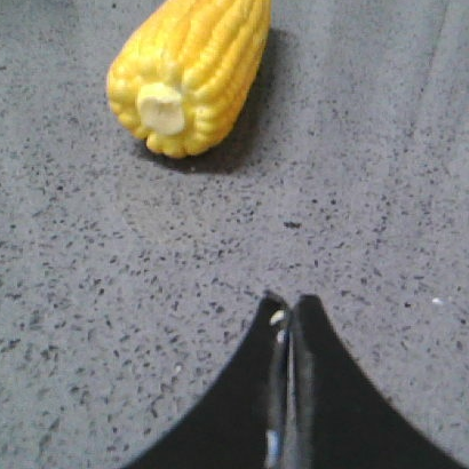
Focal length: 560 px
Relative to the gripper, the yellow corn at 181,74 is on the left.
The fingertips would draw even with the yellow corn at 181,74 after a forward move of 0.103 metres.
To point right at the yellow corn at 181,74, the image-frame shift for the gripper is up.
